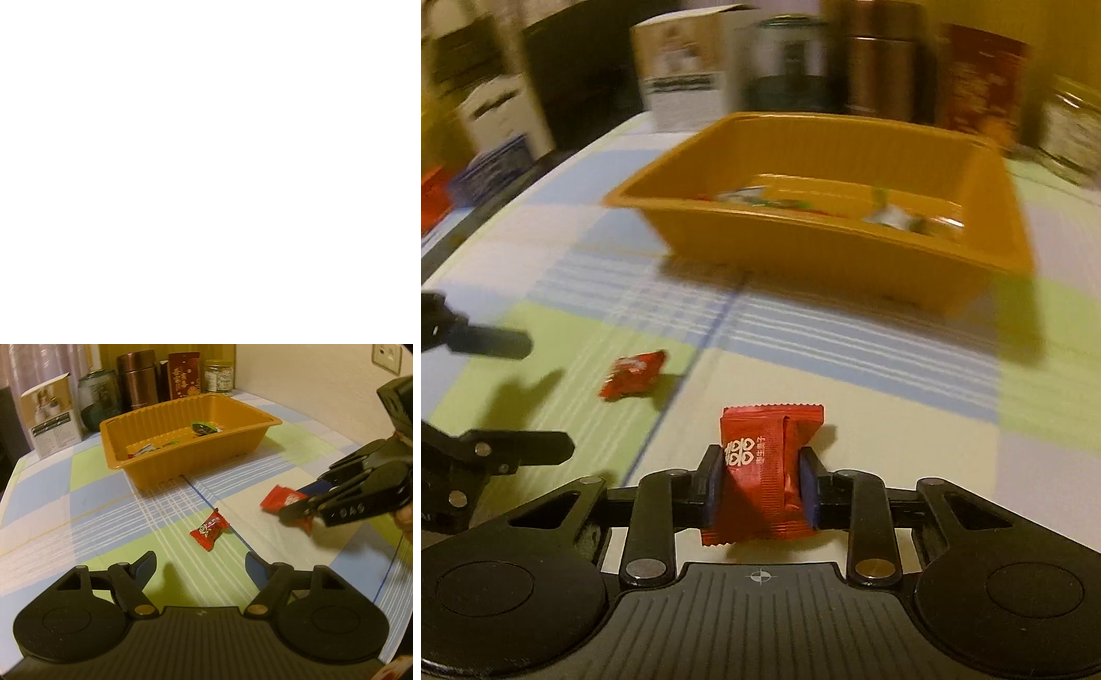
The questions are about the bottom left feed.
I'd like the distance from the camera to the brown canister at pixel (138, 383). A rough figure will do.
approximately 42 cm
Which is nearer to the camera, would you say: the red packet at pixel (185, 375) or the small red wrapped candy at pixel (209, 529)?
the small red wrapped candy
Out of the orange plastic tray at pixel (180, 465) and the small jar at pixel (219, 376), which is closer in?
the orange plastic tray
